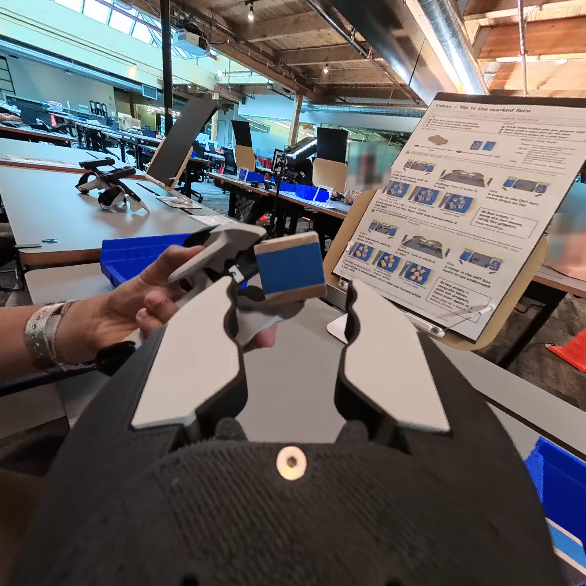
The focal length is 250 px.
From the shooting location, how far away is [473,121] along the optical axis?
0.486 metres

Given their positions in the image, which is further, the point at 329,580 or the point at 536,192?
the point at 536,192

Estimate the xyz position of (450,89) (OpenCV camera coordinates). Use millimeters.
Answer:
(2964, -3830, 4622)

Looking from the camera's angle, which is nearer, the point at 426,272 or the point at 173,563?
the point at 173,563

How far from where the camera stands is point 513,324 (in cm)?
263.8

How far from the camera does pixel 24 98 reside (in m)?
4.532

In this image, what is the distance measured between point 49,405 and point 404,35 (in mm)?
4886

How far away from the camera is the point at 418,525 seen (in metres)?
0.043

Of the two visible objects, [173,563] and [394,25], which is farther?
[394,25]

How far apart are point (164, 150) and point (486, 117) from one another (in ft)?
4.255

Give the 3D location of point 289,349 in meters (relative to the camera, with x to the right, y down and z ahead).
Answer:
(-0.007, 0.119, 0.515)

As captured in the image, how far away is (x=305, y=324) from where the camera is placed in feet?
1.995

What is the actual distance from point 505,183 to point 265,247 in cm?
50.2

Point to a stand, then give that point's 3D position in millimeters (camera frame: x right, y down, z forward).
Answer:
(460, 215), at (301, -139, 443)

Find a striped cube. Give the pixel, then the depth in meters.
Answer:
[567,545], 0.268 meters

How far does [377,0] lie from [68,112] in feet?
18.523

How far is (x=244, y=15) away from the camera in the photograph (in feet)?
15.827

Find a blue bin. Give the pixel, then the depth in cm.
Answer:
(142, 253), 62.8 cm

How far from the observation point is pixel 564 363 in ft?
6.954

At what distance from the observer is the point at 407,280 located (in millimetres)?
464
